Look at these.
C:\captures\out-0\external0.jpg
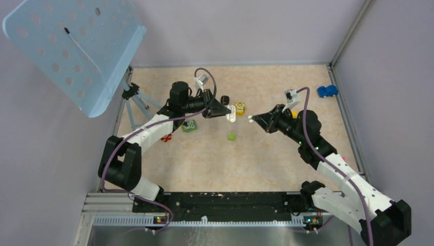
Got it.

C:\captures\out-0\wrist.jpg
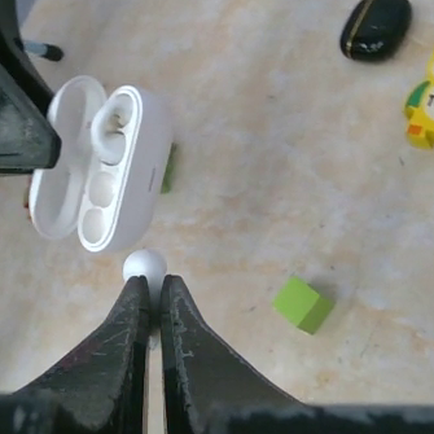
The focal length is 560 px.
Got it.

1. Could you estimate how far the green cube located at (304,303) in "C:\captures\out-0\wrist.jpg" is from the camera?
about 35.0 cm
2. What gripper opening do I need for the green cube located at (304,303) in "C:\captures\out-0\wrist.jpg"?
about 3.3 cm
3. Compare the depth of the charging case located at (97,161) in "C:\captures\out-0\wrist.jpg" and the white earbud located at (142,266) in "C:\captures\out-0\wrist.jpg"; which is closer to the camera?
the white earbud
